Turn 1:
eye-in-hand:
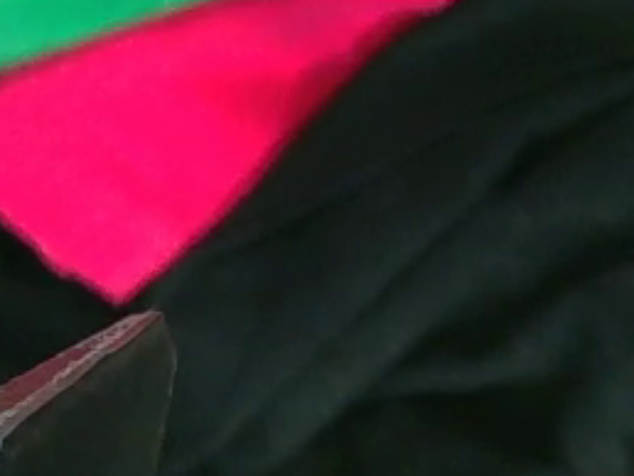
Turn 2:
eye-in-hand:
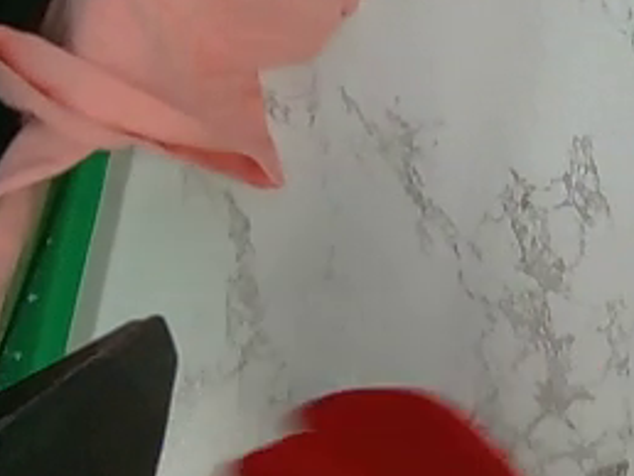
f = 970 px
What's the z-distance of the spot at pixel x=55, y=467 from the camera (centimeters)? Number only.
11.1
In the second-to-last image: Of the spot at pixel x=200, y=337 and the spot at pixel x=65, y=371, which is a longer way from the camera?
spot at pixel x=200, y=337
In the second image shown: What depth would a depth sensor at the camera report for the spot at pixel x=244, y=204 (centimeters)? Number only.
49.4
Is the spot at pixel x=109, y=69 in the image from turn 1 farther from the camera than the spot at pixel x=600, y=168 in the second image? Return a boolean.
False
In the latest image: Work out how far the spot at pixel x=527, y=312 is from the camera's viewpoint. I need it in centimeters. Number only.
51.4
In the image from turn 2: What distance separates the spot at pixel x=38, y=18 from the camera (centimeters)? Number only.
43.6
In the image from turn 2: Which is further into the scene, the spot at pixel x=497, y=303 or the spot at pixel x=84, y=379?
spot at pixel x=497, y=303
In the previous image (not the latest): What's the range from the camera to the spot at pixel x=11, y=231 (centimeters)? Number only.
20.3
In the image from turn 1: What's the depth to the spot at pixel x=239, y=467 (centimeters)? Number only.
21.2
